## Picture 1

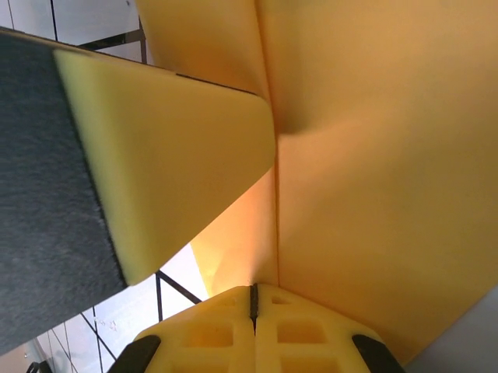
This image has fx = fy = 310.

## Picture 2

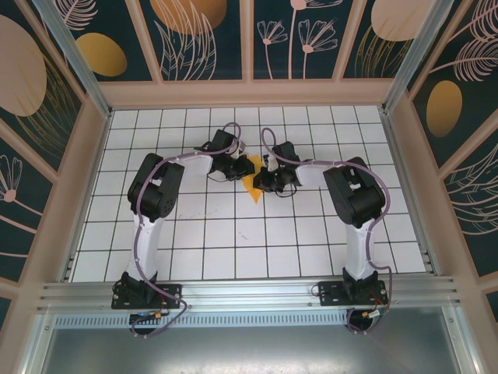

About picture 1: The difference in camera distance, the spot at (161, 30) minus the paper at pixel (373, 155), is 31 millimetres.
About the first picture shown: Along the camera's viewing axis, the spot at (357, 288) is 71 millimetres out.
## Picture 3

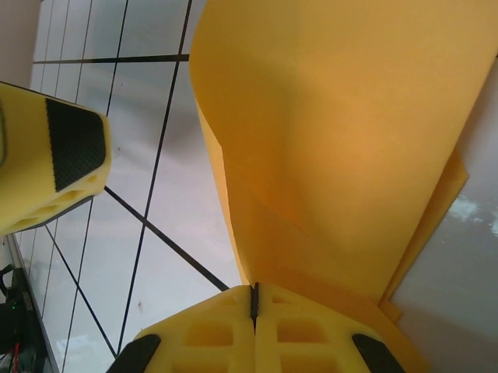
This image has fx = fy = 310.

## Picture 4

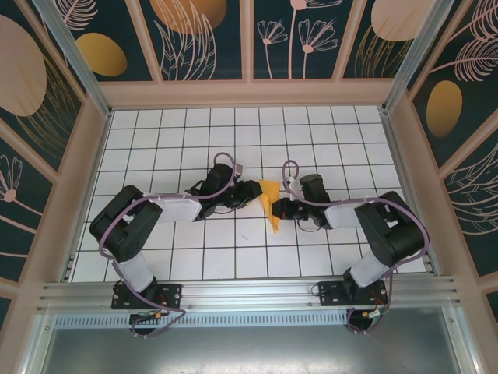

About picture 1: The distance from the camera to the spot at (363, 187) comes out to 66 millimetres.
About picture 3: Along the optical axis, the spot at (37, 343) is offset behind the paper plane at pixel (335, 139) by 253 millimetres.
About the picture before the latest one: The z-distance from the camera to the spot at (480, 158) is 73 millimetres.
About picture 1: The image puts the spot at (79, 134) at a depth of 40 millimetres.
